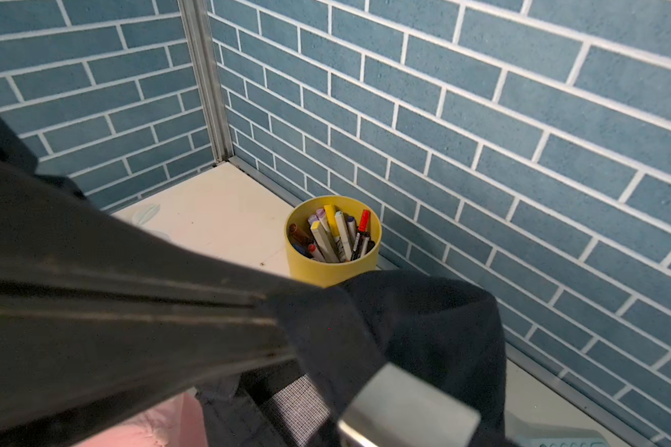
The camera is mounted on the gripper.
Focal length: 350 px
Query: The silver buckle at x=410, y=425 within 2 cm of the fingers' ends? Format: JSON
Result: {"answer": false}
